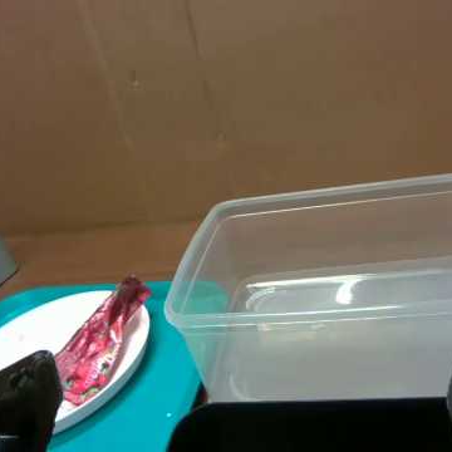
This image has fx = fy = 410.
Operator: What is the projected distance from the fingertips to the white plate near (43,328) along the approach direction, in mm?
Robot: 278 millimetres
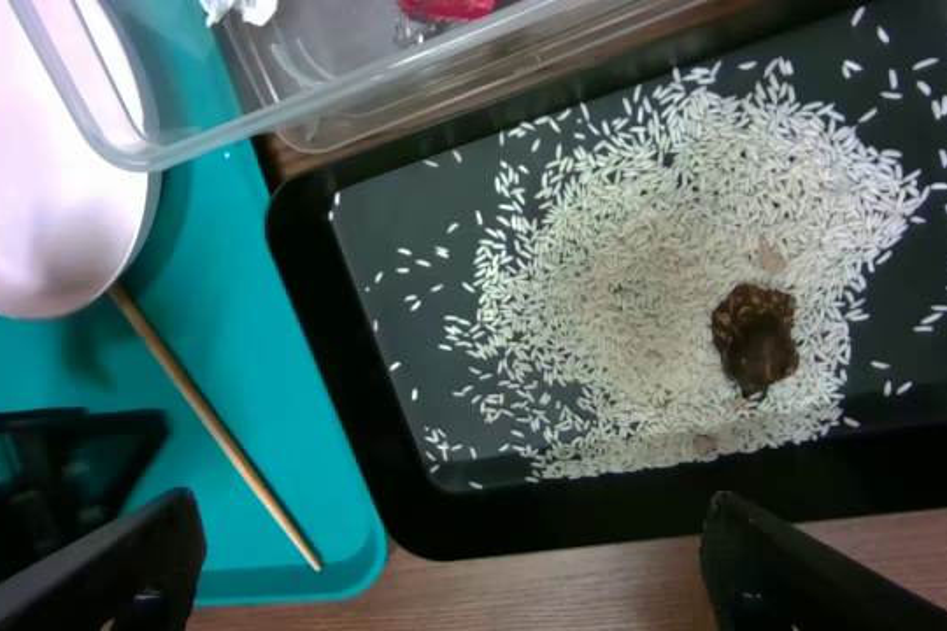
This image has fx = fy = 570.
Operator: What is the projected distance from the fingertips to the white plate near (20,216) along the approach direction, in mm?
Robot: 227 millimetres
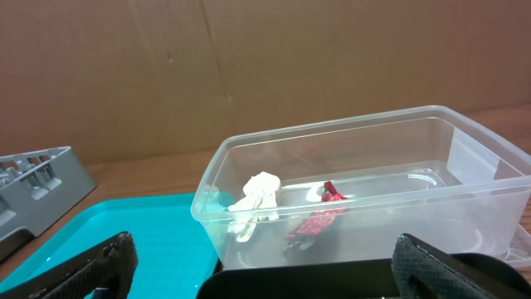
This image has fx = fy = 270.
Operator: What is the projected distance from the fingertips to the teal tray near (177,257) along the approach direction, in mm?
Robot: 191 millimetres
